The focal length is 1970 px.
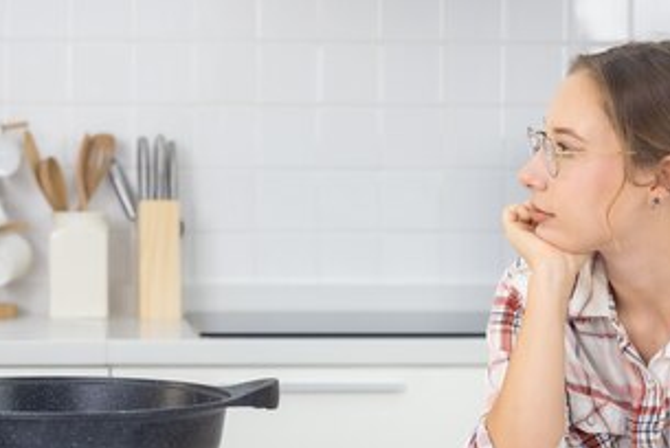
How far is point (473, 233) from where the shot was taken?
423 centimetres

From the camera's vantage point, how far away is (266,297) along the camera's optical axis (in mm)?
4163

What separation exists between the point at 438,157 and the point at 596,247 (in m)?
1.86

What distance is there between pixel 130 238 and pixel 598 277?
1887 mm

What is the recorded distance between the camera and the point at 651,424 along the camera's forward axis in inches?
95.1

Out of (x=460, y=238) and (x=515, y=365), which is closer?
(x=515, y=365)

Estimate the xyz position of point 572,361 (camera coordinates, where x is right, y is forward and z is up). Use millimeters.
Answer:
(294, 2448, -170)

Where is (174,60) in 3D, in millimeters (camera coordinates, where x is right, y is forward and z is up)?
(-337, 4148, 344)

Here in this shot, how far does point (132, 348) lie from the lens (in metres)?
3.48

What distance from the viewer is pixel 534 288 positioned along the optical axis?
2.34 metres

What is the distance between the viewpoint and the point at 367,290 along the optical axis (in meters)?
4.20

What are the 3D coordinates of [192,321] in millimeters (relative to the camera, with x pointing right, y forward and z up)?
(-285, 3935, -195)

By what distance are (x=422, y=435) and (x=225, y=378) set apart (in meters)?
0.37

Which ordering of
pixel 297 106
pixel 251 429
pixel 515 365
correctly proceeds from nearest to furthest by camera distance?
pixel 515 365 → pixel 251 429 → pixel 297 106

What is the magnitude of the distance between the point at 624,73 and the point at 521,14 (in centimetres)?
189

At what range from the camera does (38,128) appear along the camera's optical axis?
4117mm

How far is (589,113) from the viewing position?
2.36 metres

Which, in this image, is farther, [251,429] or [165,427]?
[251,429]

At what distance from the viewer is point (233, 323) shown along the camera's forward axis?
382 centimetres

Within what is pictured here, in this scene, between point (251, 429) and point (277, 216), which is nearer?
point (251, 429)

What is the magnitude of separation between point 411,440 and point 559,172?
126 centimetres

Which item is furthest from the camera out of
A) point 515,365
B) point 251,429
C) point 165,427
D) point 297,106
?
point 297,106

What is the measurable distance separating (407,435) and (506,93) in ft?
3.25
